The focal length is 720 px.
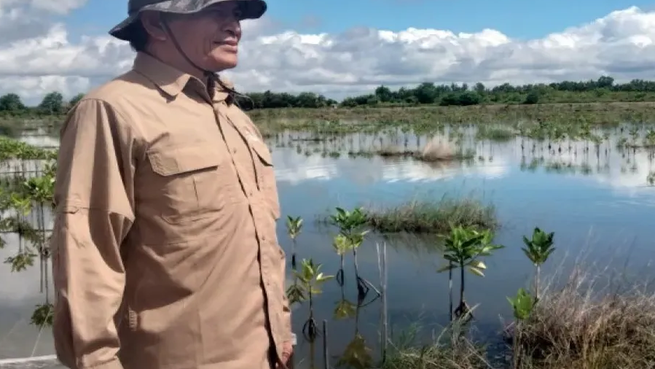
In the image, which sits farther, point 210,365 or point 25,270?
point 25,270

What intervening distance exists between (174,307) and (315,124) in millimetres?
31683

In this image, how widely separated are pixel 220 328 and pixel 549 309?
12.6 feet

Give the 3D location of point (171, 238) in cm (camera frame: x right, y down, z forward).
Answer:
(-32, 11, 151)

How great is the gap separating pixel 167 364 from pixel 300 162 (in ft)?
60.6

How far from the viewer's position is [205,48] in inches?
65.3

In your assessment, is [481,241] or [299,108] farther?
[299,108]

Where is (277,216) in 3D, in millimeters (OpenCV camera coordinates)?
(-128, 84, 1878)

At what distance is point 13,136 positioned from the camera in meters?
39.2

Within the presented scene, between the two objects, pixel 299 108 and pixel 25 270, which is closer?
pixel 25 270

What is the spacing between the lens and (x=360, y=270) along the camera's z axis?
784 cm

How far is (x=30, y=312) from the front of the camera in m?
6.68

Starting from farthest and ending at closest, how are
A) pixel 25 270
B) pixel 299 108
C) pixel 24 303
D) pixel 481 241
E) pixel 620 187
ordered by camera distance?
pixel 299 108 → pixel 620 187 → pixel 25 270 → pixel 24 303 → pixel 481 241

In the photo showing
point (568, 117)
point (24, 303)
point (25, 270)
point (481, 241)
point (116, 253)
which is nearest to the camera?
point (116, 253)

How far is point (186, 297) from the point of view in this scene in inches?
59.9

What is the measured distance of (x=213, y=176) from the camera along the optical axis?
1.57m

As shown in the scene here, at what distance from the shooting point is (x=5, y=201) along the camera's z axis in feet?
39.4

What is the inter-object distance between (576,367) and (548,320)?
64 centimetres

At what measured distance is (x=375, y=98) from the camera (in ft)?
192

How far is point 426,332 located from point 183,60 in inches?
180

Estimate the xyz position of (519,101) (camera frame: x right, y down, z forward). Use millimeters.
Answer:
(13298, -5739, 49922)

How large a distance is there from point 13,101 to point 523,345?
7995 cm

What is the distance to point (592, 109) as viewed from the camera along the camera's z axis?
3766 centimetres
